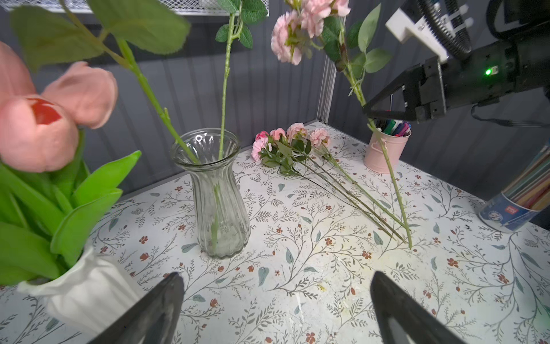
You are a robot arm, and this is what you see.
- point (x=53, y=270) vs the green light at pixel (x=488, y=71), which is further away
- The green light at pixel (x=488, y=71).
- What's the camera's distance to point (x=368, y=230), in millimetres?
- Around 425 mm.
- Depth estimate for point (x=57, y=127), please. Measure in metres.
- Around 0.108 m.
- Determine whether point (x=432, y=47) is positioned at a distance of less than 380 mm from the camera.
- Yes.
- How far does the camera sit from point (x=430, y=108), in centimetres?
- Around 22.3 cm.
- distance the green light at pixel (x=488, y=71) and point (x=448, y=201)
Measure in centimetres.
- Around 40.7 cm.
